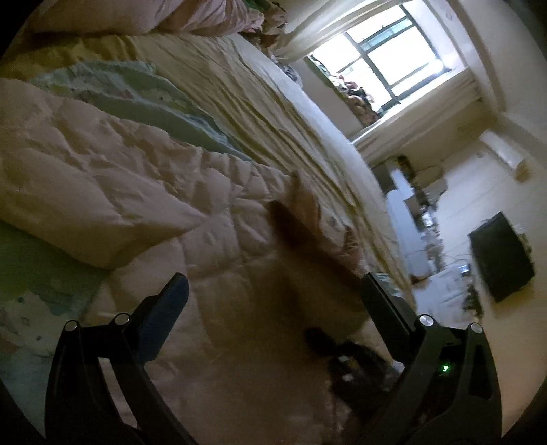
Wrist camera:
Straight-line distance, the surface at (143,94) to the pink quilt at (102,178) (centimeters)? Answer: Estimated: 21.6 cm.
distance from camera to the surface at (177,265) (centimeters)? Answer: Looks like 15.8 cm.
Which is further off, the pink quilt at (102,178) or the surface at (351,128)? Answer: The surface at (351,128), by depth.
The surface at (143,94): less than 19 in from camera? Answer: yes
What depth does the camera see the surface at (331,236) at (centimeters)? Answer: Around 38.8 cm.
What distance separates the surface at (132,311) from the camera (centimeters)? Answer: The depth is 11.2 cm.
